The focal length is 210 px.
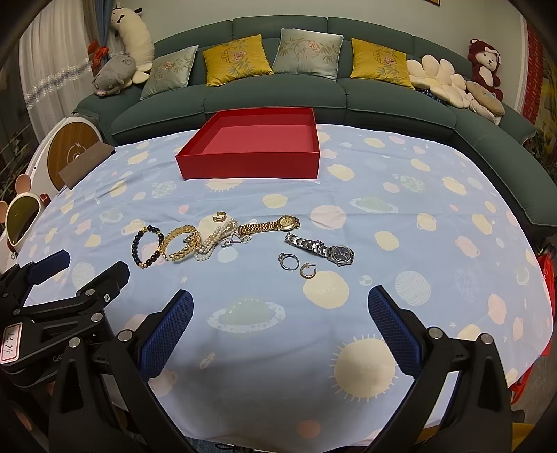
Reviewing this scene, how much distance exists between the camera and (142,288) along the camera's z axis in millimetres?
214

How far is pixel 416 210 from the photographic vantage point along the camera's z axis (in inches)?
11.07

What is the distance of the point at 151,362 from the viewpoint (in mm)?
59

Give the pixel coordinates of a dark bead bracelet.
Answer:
(148, 246)

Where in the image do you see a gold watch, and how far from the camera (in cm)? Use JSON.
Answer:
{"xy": [270, 225], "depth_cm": 27.3}

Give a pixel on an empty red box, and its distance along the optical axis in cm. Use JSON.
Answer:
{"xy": [249, 164], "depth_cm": 32.5}

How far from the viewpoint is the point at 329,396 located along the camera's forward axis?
0.138 metres

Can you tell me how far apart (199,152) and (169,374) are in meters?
0.397

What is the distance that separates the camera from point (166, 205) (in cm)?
31.4

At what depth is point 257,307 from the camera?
0.661ft

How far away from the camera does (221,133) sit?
484 millimetres

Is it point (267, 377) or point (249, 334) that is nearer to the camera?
point (267, 377)

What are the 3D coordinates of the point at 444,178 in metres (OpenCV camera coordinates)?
(0.344, -0.098, 0.340)

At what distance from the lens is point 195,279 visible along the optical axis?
224 millimetres

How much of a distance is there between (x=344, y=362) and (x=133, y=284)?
25.4cm

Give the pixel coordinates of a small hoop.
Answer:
[308, 271]

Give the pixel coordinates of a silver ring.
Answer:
[288,261]

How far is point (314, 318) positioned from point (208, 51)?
5.414 feet

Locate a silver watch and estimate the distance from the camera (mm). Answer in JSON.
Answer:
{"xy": [320, 249], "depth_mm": 237}

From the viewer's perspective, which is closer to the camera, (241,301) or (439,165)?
(241,301)

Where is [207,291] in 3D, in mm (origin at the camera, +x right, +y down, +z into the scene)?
(-77, 70, 215)

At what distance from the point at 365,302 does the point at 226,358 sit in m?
0.146

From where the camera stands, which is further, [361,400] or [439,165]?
[439,165]
